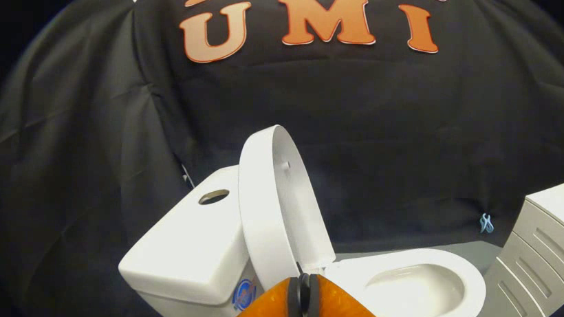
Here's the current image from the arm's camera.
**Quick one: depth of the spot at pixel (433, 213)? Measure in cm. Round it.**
101cm

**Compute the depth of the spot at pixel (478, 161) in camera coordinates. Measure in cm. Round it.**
86cm

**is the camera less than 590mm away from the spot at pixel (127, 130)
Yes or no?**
no

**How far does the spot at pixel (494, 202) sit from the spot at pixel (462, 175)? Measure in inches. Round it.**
16in

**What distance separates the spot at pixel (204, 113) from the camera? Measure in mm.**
985mm

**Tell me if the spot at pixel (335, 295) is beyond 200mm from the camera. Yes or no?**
no

